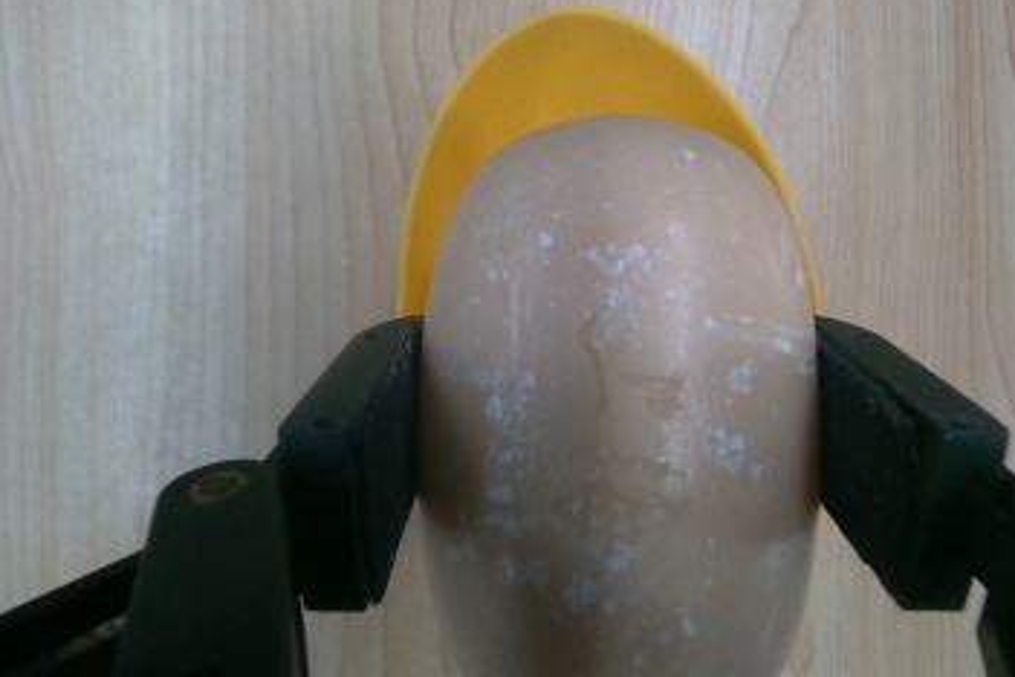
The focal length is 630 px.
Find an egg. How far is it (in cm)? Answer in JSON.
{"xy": [617, 360], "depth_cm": 6.8}
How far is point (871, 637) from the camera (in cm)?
16.9
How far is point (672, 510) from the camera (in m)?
0.067
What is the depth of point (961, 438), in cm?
6.4
